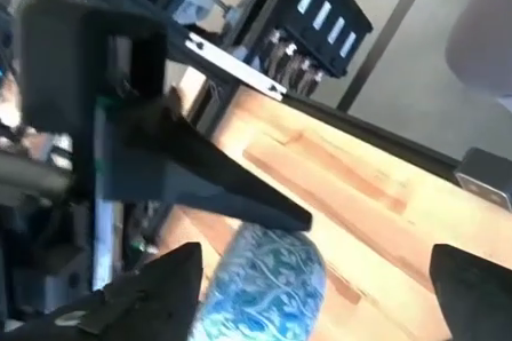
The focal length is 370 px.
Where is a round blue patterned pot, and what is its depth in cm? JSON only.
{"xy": [261, 307], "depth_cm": 12.2}
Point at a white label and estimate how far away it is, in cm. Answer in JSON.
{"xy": [325, 10], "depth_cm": 65.1}
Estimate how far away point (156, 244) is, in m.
0.647
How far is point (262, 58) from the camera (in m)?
0.632
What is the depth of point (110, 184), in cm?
12.6
